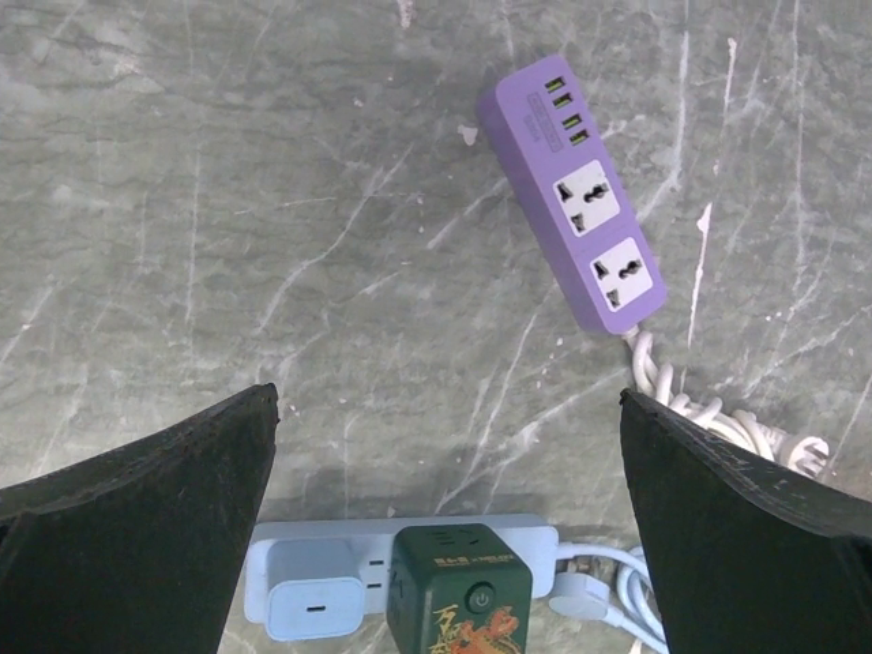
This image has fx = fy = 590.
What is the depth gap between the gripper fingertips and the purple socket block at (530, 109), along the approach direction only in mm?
213 millimetres in the pointing direction.
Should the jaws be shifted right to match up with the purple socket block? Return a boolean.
true
